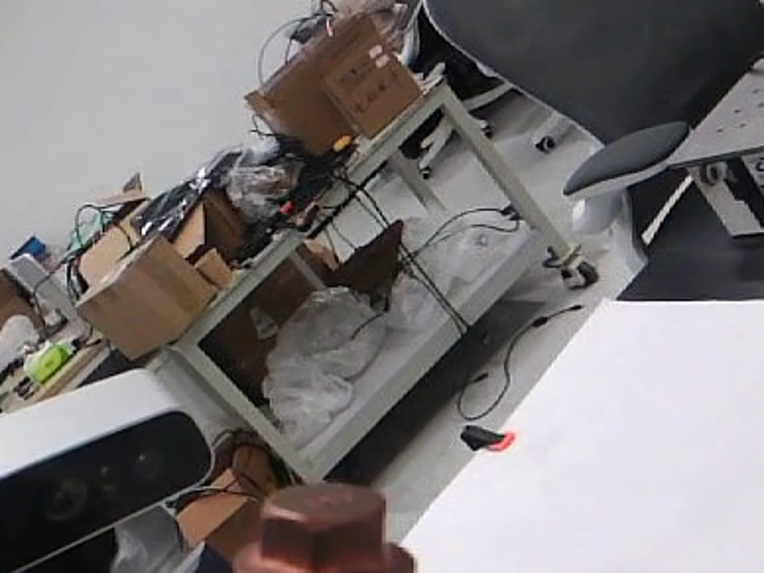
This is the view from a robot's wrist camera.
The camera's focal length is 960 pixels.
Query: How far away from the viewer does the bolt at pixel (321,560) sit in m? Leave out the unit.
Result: 0.10
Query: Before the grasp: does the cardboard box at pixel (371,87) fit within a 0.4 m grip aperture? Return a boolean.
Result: True
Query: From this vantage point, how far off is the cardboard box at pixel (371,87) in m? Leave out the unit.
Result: 2.51
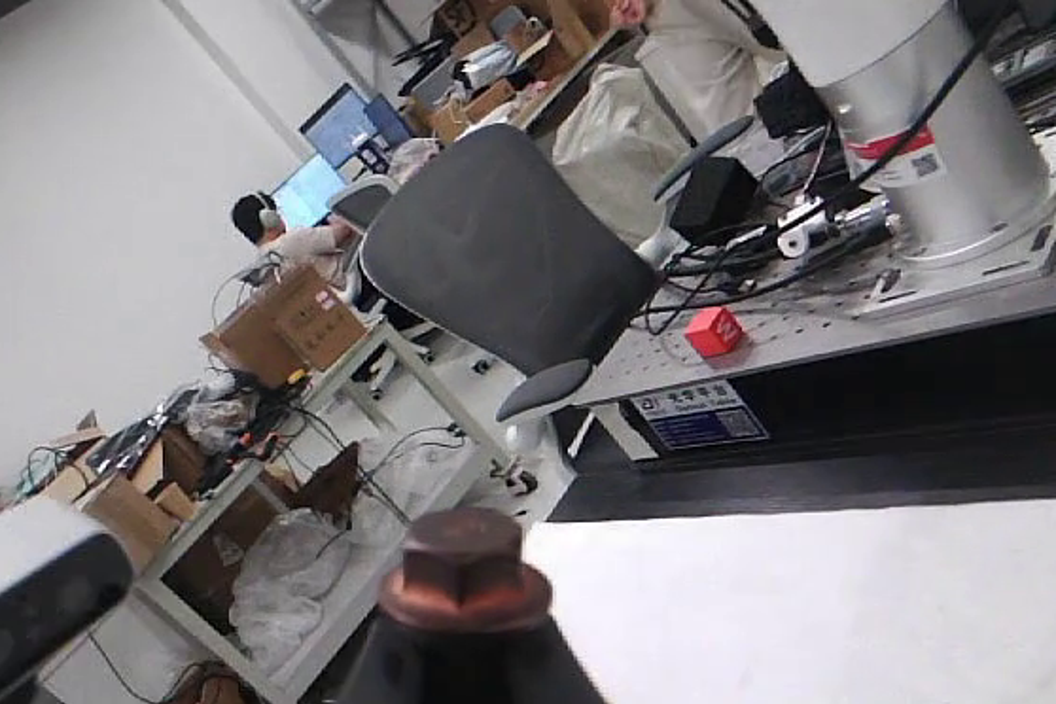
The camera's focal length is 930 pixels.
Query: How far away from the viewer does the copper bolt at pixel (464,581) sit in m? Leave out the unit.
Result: 0.10
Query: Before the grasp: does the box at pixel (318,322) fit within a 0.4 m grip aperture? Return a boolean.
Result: True
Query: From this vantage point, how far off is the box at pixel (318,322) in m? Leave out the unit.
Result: 2.51
